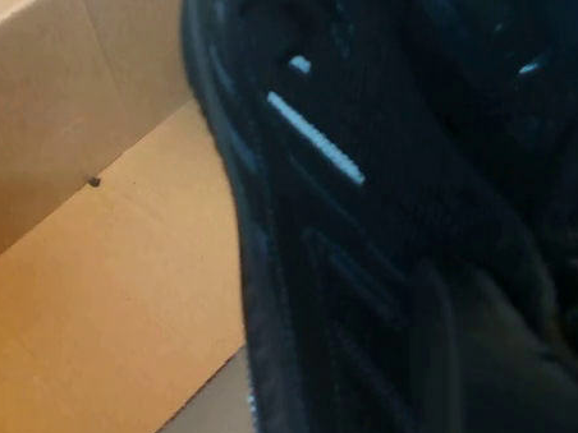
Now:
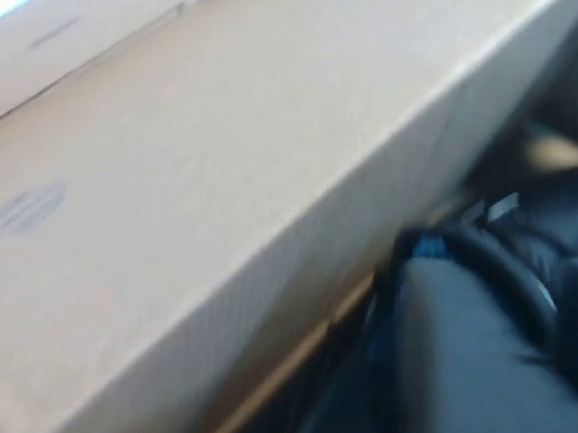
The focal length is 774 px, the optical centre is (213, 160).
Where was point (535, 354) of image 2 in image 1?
on the gripper
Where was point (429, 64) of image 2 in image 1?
out of view
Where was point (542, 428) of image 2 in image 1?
on the gripper
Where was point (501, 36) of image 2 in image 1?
out of view
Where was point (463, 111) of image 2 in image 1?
[115, 8]
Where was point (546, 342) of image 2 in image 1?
on the gripper
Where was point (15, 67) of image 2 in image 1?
out of view
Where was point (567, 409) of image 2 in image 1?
on the gripper
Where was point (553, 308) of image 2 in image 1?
on the gripper
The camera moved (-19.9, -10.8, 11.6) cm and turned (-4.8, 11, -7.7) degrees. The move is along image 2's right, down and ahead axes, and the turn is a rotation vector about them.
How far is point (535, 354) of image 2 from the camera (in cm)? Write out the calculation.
Same point in image 1: it moves with the camera, so can't triangulate
Estimated depth: about 10.9 cm
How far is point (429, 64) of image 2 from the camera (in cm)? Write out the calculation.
Same point in image 1: out of view, so can't triangulate
Estimated depth: about 24.6 cm
